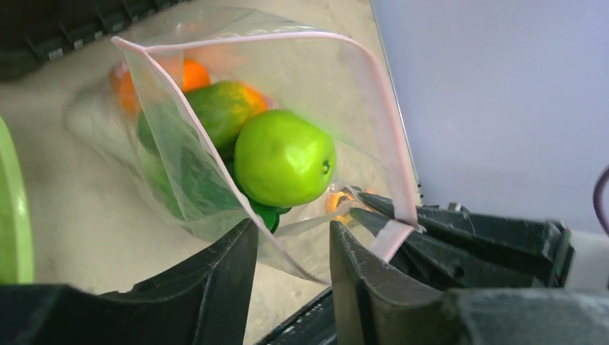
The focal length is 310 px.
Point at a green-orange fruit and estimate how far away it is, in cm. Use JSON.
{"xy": [222, 108], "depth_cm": 21.7}
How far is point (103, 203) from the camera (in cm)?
33.4
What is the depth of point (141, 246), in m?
0.354
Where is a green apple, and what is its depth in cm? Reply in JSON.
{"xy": [284, 158], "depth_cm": 20.5}
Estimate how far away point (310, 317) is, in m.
0.503
